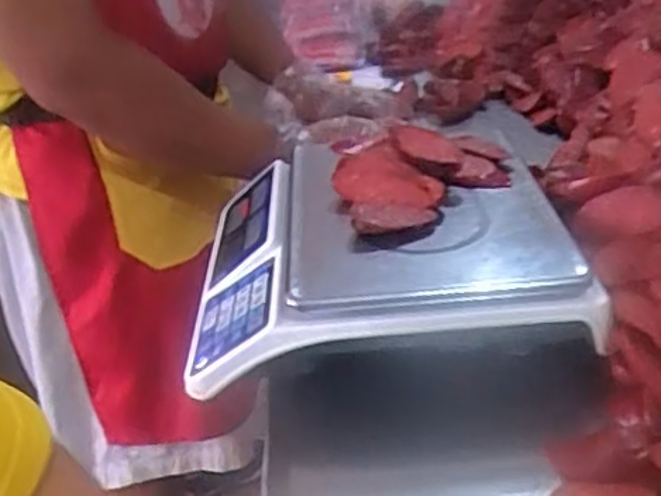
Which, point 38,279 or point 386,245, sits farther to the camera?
point 38,279

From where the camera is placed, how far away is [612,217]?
2.234 feet

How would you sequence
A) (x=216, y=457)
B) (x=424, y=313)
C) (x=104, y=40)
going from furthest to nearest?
(x=216, y=457) → (x=104, y=40) → (x=424, y=313)

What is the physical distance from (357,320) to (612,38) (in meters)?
0.66

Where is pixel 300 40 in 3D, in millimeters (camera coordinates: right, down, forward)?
(-55, -390, 1505)

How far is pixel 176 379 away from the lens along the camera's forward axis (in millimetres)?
1007

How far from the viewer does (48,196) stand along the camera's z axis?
923 mm

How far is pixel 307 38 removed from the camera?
1485mm

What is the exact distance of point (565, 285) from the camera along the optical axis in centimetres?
59.4

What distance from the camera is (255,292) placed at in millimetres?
671

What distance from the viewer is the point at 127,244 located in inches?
37.54

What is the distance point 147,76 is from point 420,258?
368 millimetres

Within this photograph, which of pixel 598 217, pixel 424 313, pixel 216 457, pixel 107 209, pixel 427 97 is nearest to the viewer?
pixel 424 313

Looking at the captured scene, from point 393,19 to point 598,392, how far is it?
1.23 meters

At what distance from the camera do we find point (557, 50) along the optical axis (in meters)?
1.12

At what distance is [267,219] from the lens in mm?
784

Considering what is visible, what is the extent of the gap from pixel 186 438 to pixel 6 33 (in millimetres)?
545

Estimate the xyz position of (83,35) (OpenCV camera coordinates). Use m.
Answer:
(-0.241, -0.207, 0.783)

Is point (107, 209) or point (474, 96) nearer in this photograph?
point (107, 209)

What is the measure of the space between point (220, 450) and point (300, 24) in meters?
0.82

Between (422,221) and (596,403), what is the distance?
19.9cm

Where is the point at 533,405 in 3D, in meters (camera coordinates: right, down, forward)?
(0.164, 0.127, 0.649)

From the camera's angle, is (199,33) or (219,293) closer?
(219,293)
